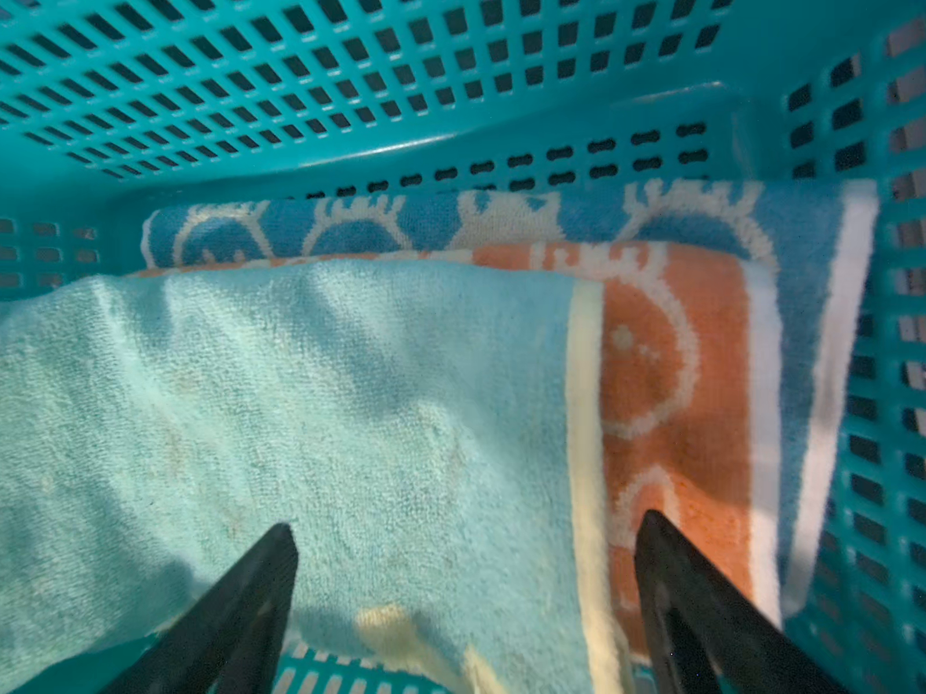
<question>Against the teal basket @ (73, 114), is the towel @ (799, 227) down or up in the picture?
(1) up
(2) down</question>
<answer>2</answer>
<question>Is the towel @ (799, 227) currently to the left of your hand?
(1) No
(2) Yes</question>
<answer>1</answer>
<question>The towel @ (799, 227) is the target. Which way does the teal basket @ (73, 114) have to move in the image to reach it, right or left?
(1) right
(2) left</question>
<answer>1</answer>
